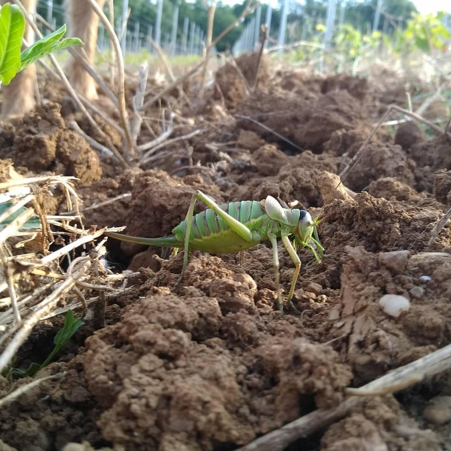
Operator: How big is the green plant sprout at pixel [57, 343] along its longest side (m)? Reply in plain English.
Robot: In the real world, the longest dimension of the green plant sprout at pixel [57, 343] is about 0.031 meters.
Operator: What's the camera's distance to the green plant sprout at pixel [57, 343] (m)? Reply in plain English.
Robot: The camera depth at the green plant sprout at pixel [57, 343] is 0.217 meters.
